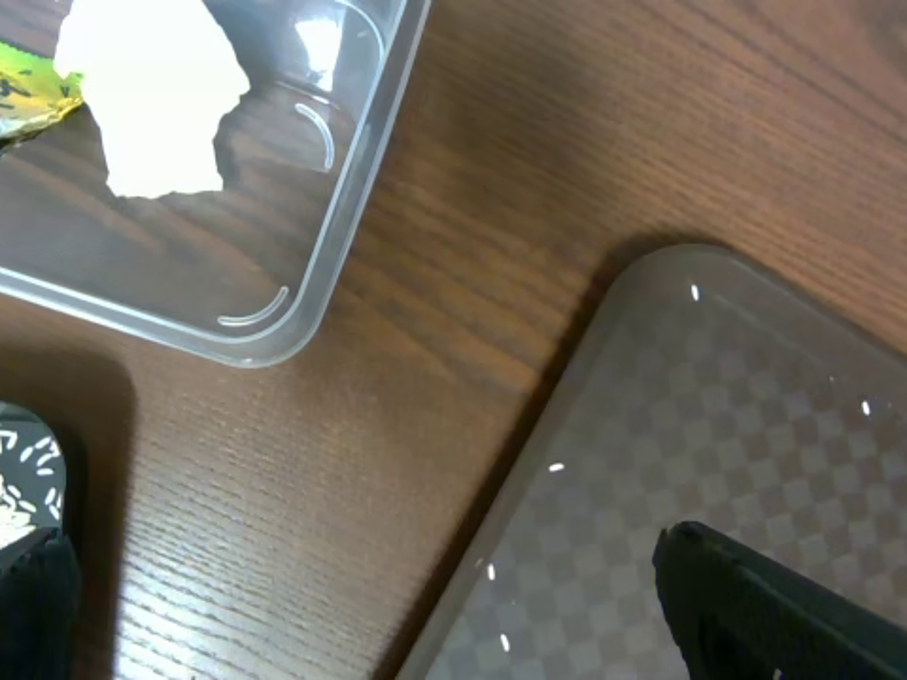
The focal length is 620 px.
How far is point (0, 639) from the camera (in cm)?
7.6
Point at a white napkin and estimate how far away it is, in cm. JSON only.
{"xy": [148, 48], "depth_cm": 22.1}
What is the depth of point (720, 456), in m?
0.27
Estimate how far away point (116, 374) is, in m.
0.25
